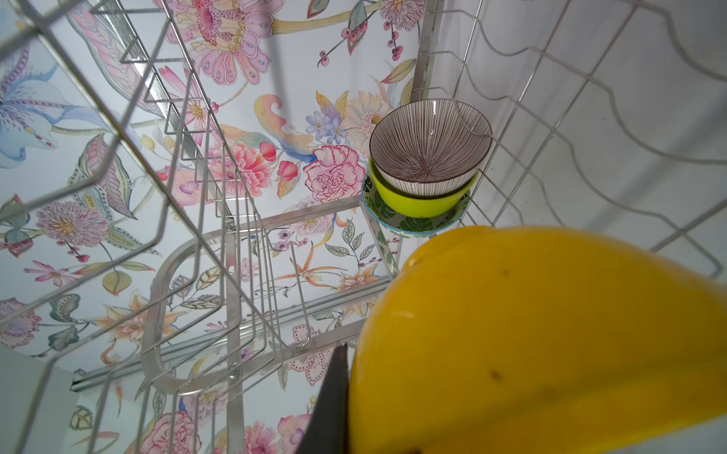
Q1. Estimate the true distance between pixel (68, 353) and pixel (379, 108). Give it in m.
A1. about 0.953 m

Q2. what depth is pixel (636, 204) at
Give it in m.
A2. about 0.186 m

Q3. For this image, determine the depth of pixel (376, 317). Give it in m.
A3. about 0.073 m

